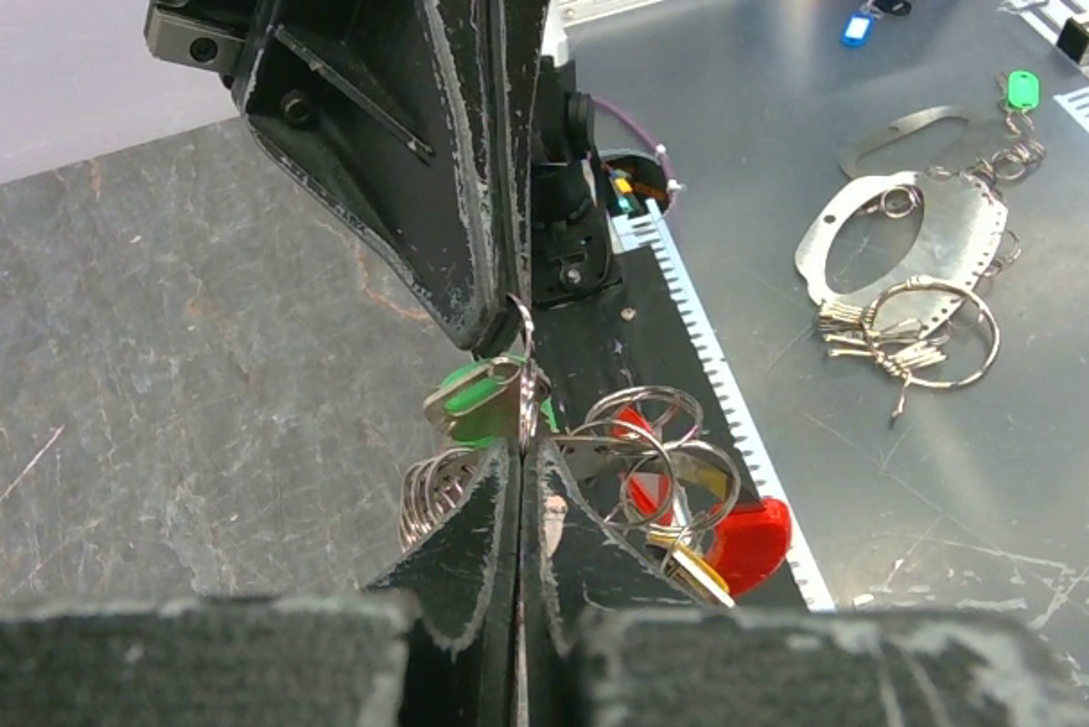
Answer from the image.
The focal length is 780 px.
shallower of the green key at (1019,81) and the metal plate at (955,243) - the metal plate
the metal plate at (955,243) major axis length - 14.5 centimeters
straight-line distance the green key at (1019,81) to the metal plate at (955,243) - 20.2 centimeters
